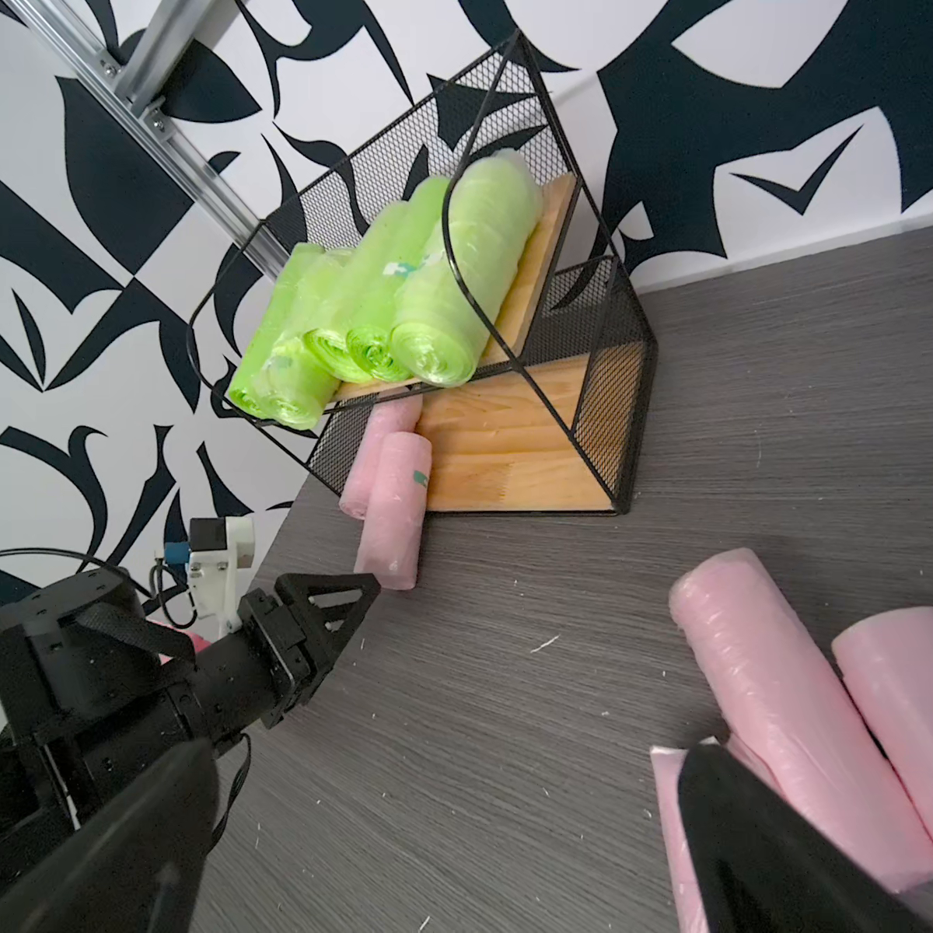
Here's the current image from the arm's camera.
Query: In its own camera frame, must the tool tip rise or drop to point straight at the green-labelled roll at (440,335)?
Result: up
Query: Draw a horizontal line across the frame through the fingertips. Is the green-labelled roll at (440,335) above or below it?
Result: above
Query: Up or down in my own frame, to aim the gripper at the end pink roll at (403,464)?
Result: down
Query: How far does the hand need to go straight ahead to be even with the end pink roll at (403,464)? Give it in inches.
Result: 14.9 inches
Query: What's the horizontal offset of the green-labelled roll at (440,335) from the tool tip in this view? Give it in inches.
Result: 0.4 inches left
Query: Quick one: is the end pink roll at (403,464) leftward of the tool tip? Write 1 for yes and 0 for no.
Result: 1
